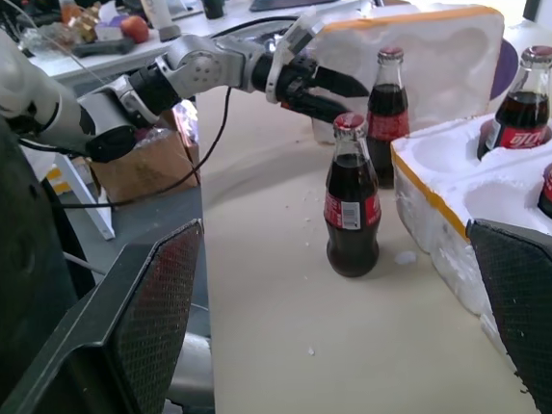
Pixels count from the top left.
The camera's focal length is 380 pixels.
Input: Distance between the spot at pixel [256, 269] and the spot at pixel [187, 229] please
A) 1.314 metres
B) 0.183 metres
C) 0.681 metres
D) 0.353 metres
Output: D) 0.353 metres
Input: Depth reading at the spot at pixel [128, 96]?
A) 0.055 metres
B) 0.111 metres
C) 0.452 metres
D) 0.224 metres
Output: C) 0.452 metres
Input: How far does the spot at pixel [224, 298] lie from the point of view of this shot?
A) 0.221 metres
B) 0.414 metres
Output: B) 0.414 metres
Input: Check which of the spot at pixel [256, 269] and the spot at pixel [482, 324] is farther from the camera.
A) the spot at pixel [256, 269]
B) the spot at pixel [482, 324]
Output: A) the spot at pixel [256, 269]
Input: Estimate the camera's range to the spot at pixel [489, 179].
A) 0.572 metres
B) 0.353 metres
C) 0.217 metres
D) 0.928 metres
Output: B) 0.353 metres
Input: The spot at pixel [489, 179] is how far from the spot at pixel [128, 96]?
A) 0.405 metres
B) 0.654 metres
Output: A) 0.405 metres
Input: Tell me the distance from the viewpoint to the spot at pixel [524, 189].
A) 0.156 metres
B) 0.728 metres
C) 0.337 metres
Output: C) 0.337 metres
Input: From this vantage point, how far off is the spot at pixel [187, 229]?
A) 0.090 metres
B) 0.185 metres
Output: A) 0.090 metres
